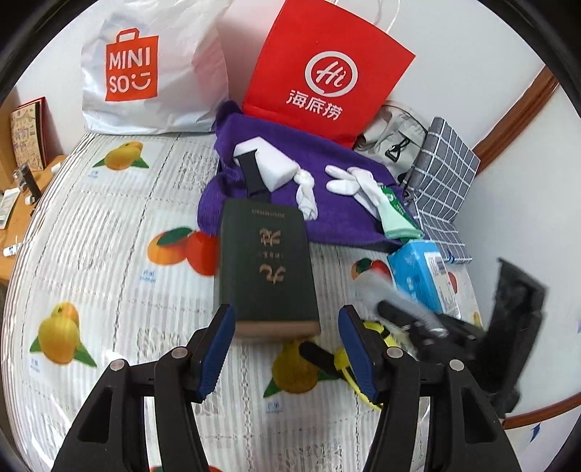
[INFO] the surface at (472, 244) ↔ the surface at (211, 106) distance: 0.815 m
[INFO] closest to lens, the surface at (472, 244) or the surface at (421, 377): the surface at (421, 377)
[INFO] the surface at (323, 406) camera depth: 0.188 m
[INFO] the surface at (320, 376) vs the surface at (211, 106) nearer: the surface at (320, 376)
